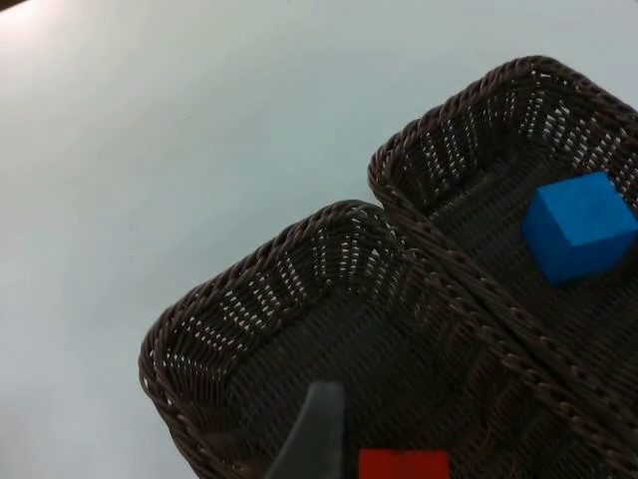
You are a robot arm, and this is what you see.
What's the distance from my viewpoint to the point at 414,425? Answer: 39.2 centimeters
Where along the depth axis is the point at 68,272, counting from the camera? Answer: 47.2 centimeters
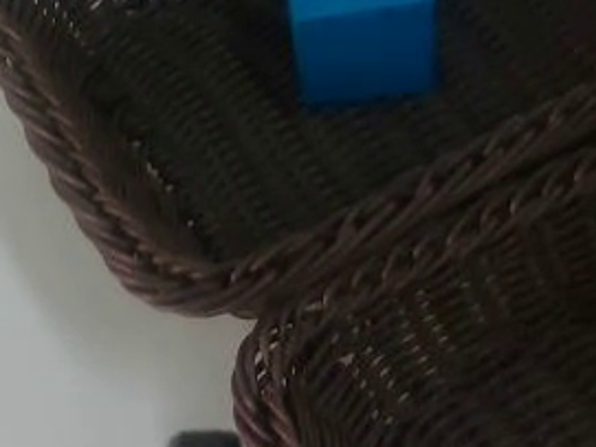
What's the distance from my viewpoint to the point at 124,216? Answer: 41.2 centimeters
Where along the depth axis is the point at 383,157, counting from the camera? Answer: 48.7 centimeters
